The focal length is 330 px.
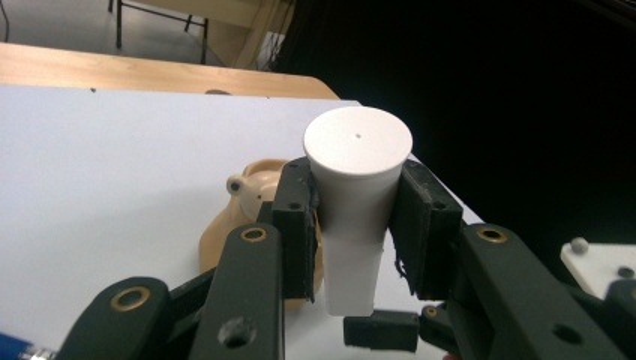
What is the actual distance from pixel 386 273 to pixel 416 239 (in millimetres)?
224

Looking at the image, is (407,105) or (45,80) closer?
(45,80)

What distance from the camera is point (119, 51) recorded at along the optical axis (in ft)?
5.228

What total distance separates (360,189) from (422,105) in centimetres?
112.0

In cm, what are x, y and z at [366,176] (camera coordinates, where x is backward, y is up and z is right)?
(-8.5, 0.1, 1.3)

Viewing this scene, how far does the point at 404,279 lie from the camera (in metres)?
0.299

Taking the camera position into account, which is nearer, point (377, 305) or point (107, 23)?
point (377, 305)

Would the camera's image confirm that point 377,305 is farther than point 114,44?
No

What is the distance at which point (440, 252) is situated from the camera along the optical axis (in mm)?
80

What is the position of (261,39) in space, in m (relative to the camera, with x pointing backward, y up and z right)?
(-1.687, 0.730, -0.293)

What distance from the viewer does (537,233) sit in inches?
36.81

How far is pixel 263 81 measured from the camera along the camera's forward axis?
0.509 metres

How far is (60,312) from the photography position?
165mm

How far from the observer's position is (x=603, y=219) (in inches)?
32.91

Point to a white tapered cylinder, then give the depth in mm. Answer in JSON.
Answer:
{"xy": [357, 161], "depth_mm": 87}

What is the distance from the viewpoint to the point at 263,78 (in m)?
0.518

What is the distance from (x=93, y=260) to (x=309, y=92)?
43.7cm

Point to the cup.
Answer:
(242,218)

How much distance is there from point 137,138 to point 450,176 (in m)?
1.005
